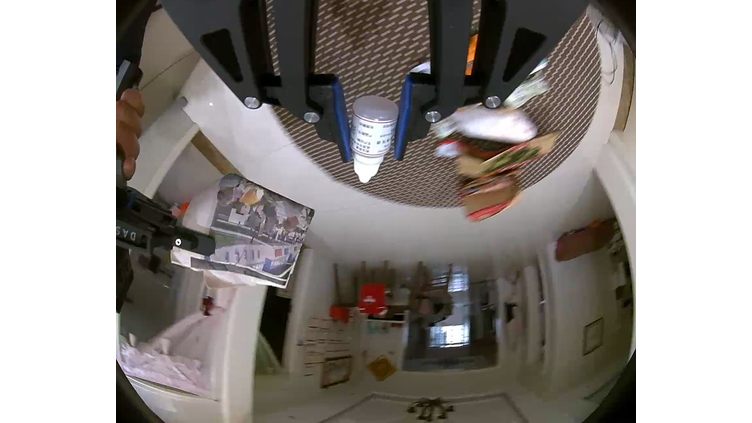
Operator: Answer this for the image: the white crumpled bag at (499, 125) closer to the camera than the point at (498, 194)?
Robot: yes
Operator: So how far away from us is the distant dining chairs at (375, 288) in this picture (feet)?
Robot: I'd estimate 8.6 feet.
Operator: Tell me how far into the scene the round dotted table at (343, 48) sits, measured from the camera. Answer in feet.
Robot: Estimated at 0.6 feet.
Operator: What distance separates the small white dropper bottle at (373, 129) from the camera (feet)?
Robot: Its depth is about 0.3 feet.
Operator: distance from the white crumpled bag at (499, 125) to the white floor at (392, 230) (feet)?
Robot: It's about 6.2 feet.
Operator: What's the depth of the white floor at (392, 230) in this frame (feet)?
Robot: Maybe 6.7 feet.
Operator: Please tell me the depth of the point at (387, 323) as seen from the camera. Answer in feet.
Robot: About 12.6 feet.
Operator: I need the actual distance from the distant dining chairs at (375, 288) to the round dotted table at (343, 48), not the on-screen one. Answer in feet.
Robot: Roughly 9.2 feet.
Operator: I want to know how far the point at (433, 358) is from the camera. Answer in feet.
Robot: The point at (433, 358) sits about 11.5 feet away.
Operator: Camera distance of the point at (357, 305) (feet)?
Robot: It's about 9.2 feet away.
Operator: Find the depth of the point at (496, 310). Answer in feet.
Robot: The point at (496, 310) sits about 10.5 feet away.
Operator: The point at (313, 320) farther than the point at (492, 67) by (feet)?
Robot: The point at (313, 320) sits 7.9 feet further back.
